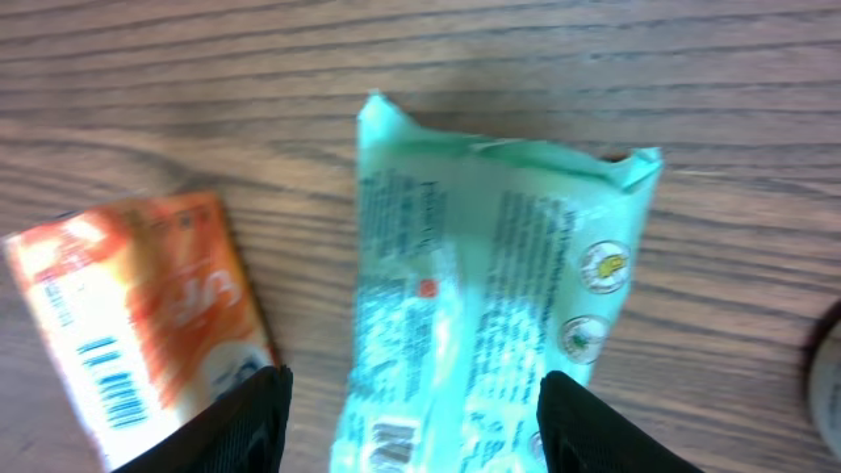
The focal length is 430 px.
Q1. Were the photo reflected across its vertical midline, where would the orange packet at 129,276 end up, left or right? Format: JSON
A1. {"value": "right"}

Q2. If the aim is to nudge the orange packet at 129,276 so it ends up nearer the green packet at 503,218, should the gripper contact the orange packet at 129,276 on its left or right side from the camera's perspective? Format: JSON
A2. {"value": "left"}

